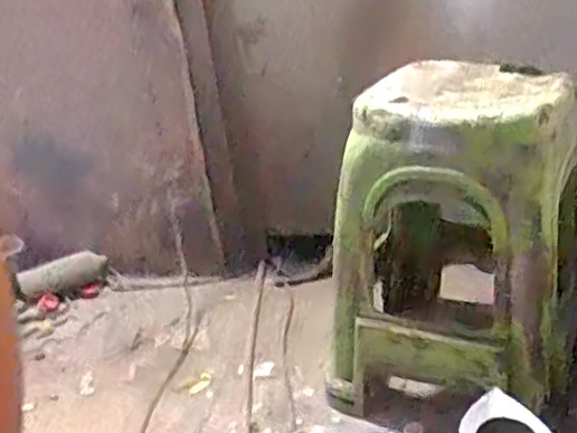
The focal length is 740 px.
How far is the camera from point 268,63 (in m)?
1.510

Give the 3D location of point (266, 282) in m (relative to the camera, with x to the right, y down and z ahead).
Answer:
(-0.050, 0.154, 1.709)

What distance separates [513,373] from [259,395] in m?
0.474

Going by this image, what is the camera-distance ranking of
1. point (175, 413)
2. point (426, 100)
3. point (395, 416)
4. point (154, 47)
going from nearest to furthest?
point (426, 100), point (395, 416), point (175, 413), point (154, 47)

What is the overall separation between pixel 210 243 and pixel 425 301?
2.041 ft

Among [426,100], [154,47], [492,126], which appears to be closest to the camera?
[492,126]

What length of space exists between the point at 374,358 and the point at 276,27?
66.0 cm

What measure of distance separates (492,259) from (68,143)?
103.5 centimetres

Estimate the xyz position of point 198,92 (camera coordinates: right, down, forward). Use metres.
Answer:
(-0.190, -0.263, 1.615)

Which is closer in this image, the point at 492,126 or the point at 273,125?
the point at 492,126

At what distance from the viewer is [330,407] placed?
4.145 feet

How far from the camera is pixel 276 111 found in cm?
156.6

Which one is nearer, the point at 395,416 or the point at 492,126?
the point at 492,126

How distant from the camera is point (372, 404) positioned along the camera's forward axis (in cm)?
123.4

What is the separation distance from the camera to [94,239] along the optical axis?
1.755 meters

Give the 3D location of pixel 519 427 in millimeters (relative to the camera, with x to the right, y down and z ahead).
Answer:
(311, 284, 954)

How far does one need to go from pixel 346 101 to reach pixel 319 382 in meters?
0.556

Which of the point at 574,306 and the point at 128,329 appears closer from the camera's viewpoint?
the point at 574,306

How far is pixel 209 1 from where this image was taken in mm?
1484

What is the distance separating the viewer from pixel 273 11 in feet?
4.704

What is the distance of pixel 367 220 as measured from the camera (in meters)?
1.205

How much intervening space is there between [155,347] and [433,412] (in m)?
0.612

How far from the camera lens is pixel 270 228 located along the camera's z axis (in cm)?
174.7
